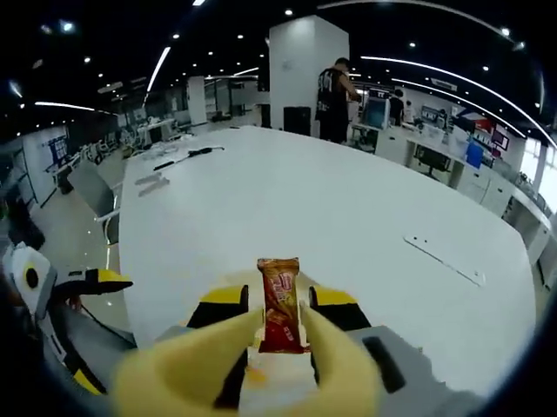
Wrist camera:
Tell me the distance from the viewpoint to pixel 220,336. 6.0 cm
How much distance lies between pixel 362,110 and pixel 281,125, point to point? 145.7 cm
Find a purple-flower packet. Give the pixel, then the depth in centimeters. purple-flower packet not visible
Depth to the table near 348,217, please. 44.5 cm
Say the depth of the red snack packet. 12.4 cm
